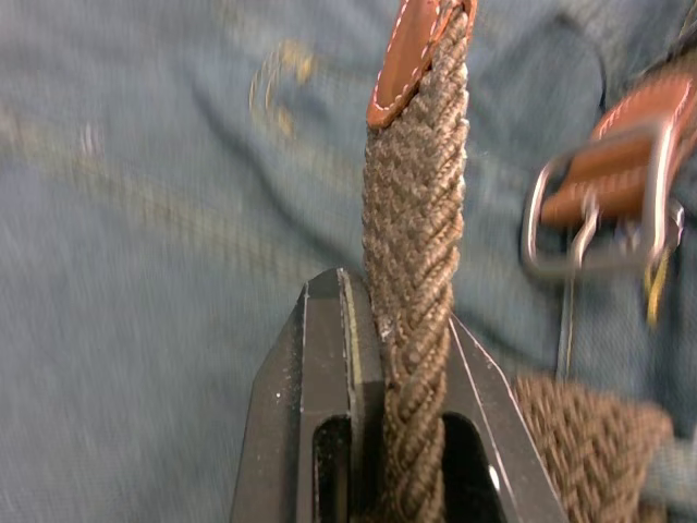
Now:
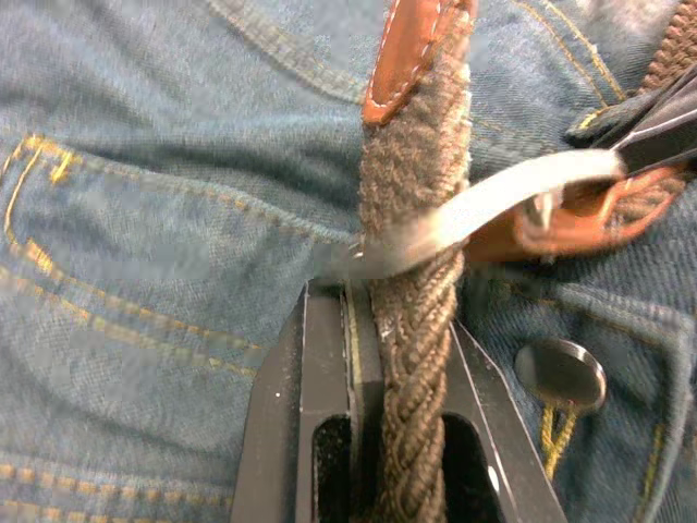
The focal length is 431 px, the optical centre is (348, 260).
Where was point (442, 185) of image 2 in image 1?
moved
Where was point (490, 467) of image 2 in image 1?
on the gripper
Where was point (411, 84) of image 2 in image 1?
on the gripper
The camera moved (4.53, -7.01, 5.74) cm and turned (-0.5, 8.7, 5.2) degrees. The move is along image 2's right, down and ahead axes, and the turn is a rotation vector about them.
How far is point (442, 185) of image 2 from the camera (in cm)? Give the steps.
In image 1: it moved, so can't triangulate
Estimated depth: about 5.9 cm
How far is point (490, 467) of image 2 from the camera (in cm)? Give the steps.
In image 1: it moves with the camera, so can't triangulate
Estimated depth: about 5.3 cm
